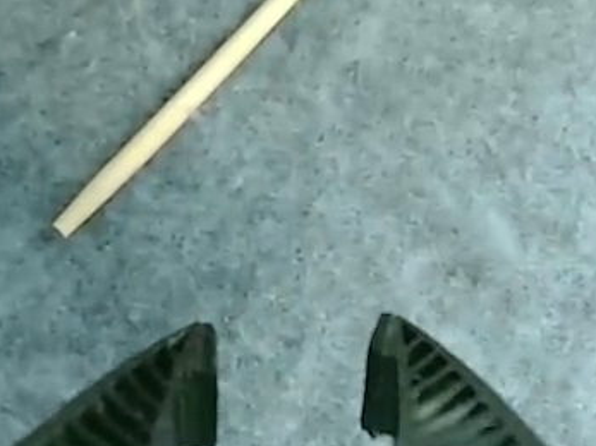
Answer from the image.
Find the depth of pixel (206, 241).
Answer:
0.165 meters.
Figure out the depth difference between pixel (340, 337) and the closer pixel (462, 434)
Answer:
0.066 meters.
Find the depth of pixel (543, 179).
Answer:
0.189 meters.
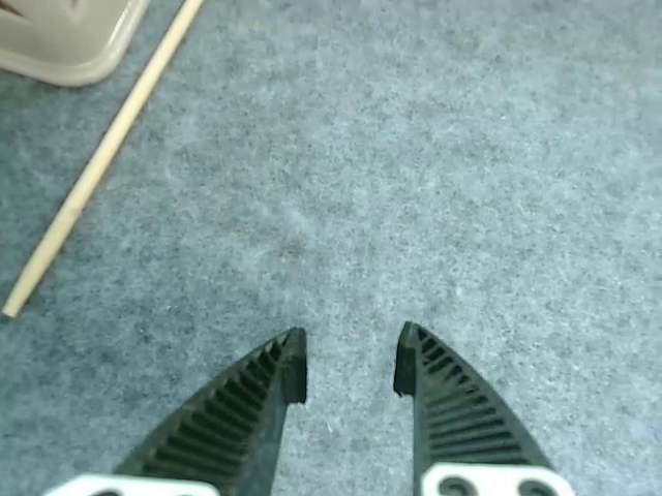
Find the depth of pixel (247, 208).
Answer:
0.171 meters.
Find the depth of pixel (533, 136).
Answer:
0.209 meters.
